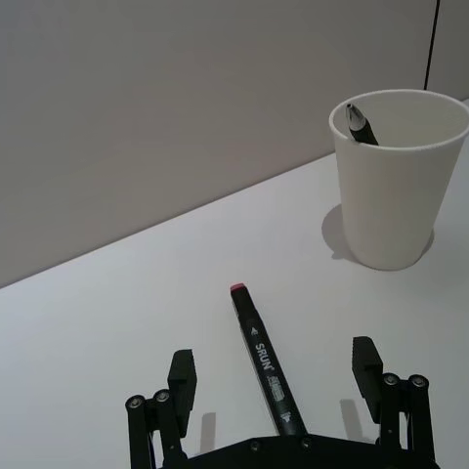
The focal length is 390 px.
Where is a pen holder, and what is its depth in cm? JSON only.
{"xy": [392, 181], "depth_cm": 23.0}
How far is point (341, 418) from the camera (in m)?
0.216
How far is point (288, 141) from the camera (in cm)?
40.2
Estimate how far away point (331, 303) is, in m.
0.273
